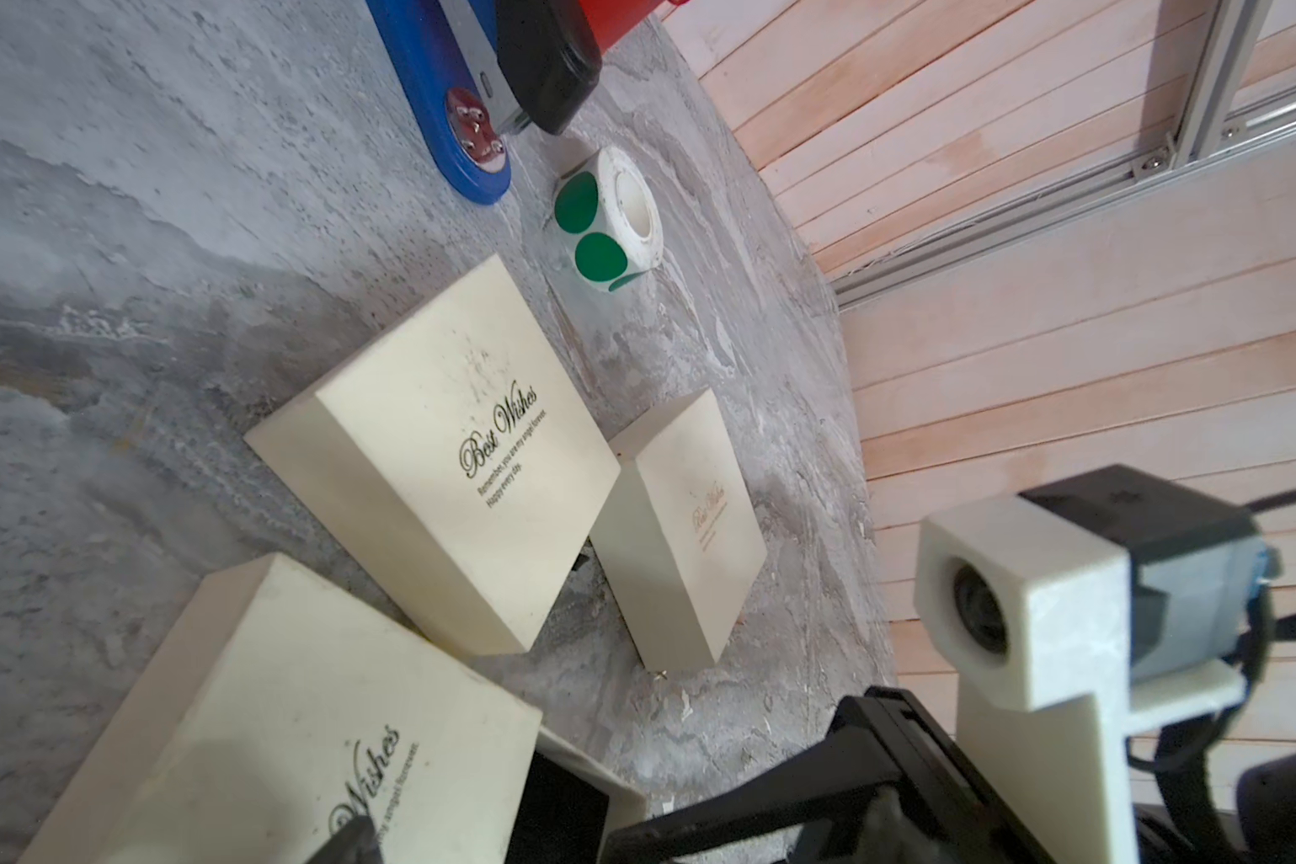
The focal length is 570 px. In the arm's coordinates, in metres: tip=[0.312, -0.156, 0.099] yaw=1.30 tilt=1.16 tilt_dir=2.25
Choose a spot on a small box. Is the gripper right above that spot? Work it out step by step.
Small box: at (690, 535)
Where the gripper would land: (439, 813)
Error right in the picture ≈ 0.112 m
Error up in the picture ≈ 0.090 m
Picture right, in the arm's axes = (cos(yaw), sin(yaw)) = (cos(1.30), sin(1.30)) = (0.267, 0.964)
Picture up, in the arm's axes = (-sin(yaw), cos(yaw)) = (-0.964, 0.267)
Move = error right × picture right + error up × picture up = 0.112 × (0.267, 0.964) + 0.090 × (-0.964, 0.267) = (-0.057, 0.132) m
Target = tip + move = (0.312, -0.156) + (-0.057, 0.132) = (0.255, -0.024) m
Length of the move = √((-0.057)² + 0.132²) = 0.144 m
Lined up (within 0.02 m)? 0.144 ≥ 0.02, so no
